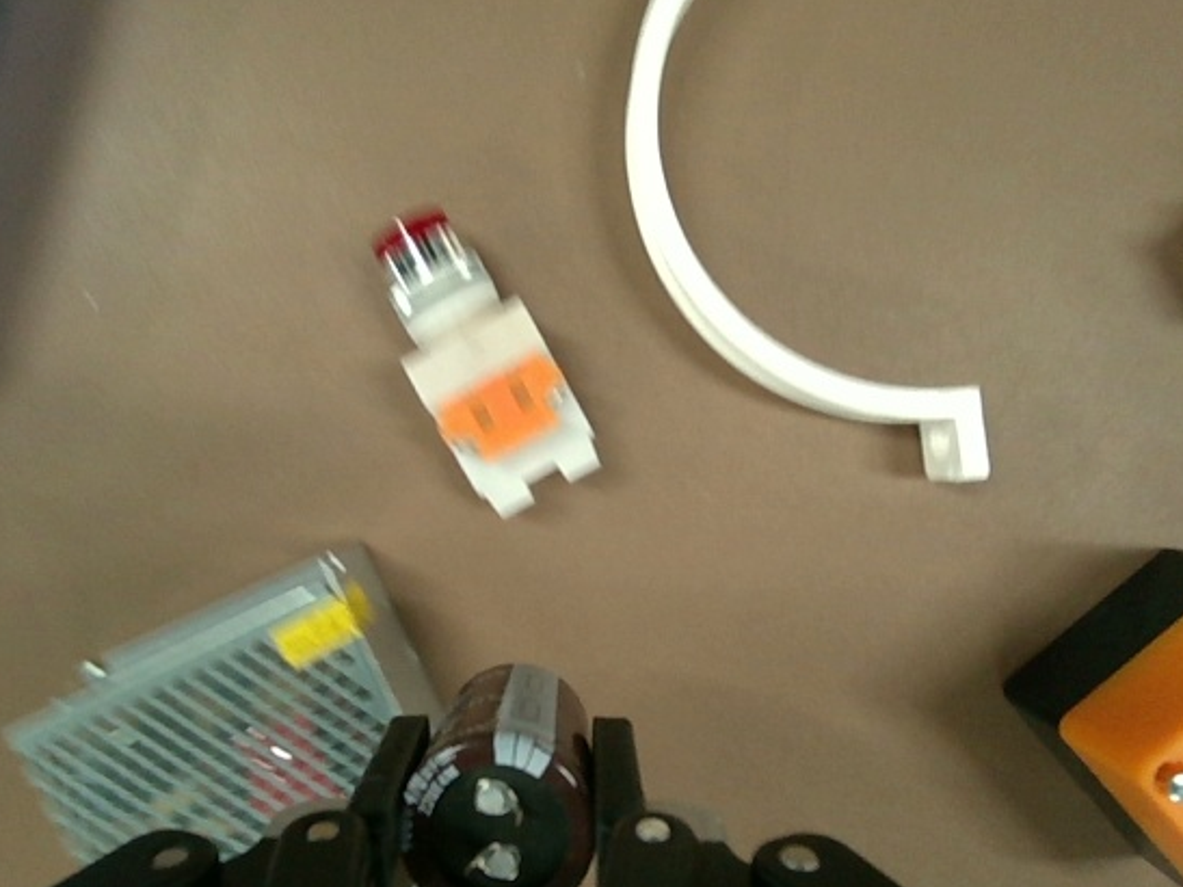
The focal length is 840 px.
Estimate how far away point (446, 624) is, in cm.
25.6
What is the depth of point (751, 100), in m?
0.24
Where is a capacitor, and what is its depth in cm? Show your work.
Position in the image: (498, 797)
Opposite edges: (407, 795), (589, 795)
Span in pixels = 589 − 407 = 182 px
Physical span ≈ 2.7 cm
Distance = focal length × physical span ÷ span in pixels = 840 × 2.7 ÷ 182 = 12.5 cm
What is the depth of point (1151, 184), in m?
0.25
